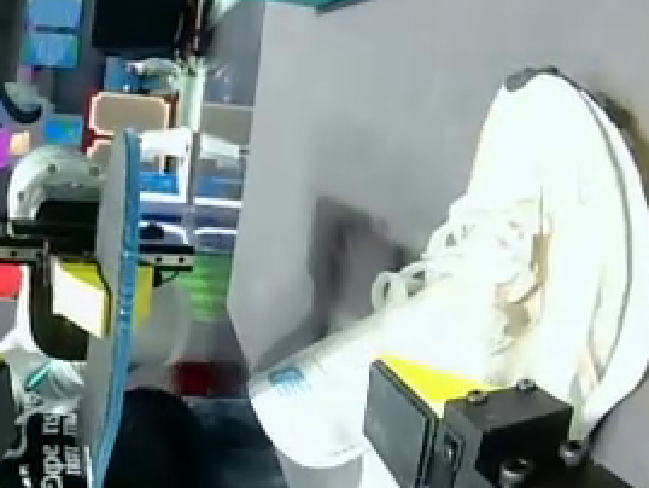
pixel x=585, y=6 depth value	235 mm
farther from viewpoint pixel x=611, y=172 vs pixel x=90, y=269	pixel x=90, y=269
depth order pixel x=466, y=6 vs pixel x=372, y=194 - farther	pixel x=372, y=194
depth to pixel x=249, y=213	1000 mm
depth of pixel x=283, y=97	804 mm
